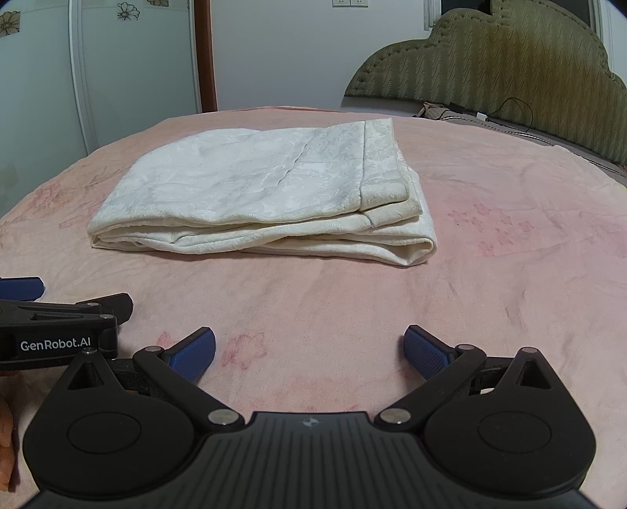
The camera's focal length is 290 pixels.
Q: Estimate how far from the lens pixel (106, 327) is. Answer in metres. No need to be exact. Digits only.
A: 0.09
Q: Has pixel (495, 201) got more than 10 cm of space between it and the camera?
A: yep
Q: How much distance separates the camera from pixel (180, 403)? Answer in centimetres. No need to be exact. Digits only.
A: 6
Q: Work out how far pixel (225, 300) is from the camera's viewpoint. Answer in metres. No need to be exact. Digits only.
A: 0.17
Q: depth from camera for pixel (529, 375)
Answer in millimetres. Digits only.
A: 69
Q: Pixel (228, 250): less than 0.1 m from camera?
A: nope
